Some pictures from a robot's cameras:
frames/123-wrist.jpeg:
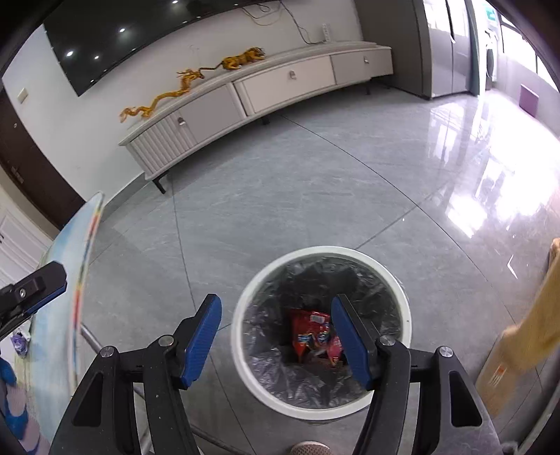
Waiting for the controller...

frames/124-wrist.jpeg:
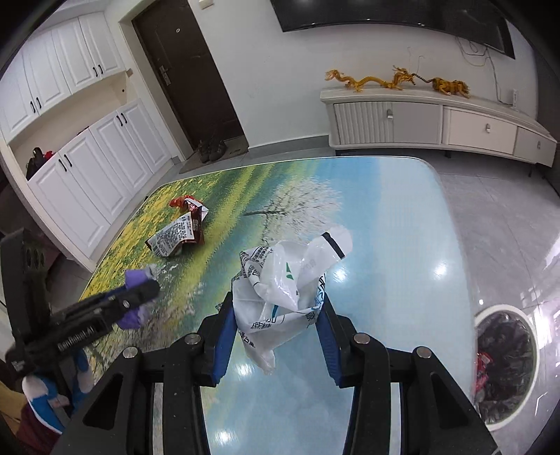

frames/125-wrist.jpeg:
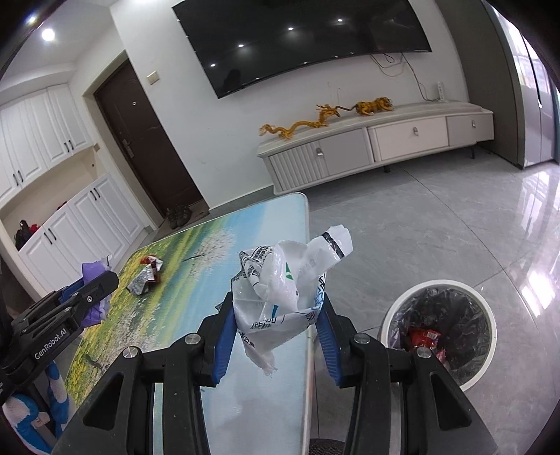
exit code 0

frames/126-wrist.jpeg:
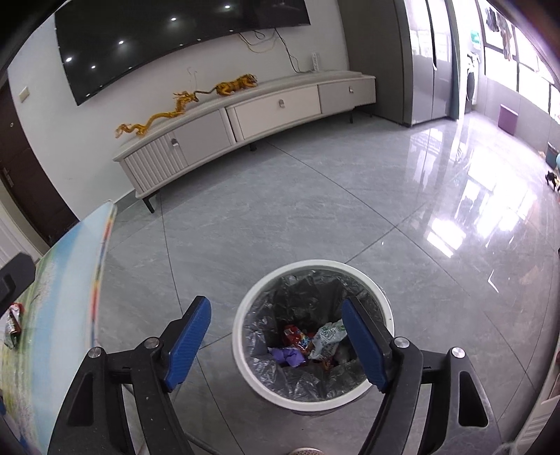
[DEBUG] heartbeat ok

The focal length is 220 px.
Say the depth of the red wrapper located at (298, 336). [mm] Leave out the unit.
385
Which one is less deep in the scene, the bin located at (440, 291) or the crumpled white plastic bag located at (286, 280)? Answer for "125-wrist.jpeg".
crumpled white plastic bag
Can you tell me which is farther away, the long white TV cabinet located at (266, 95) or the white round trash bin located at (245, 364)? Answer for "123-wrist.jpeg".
long white TV cabinet
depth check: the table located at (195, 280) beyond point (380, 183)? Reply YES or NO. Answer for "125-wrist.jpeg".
NO
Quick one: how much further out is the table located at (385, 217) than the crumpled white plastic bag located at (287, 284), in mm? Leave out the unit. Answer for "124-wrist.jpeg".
98
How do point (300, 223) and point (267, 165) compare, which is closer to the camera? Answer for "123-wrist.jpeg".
point (300, 223)
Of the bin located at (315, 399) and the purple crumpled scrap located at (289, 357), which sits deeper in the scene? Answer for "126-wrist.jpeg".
purple crumpled scrap
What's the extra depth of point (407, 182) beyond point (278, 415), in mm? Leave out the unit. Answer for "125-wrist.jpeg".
953
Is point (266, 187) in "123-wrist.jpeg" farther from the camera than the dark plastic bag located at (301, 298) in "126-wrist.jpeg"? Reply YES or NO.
YES
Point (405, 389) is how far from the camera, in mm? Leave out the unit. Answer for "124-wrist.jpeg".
58
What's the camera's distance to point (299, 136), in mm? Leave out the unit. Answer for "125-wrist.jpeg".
1095
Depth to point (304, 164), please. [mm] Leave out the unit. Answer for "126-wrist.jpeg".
1083
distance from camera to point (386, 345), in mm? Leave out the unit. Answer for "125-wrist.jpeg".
318
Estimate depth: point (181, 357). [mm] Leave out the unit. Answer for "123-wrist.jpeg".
68
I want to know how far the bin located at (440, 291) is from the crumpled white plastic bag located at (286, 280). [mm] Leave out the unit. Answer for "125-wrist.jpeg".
410
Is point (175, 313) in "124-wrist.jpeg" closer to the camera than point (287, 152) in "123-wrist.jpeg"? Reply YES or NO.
YES
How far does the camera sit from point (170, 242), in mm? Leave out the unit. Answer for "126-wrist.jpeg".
894
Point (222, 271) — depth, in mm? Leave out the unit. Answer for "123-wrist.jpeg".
689
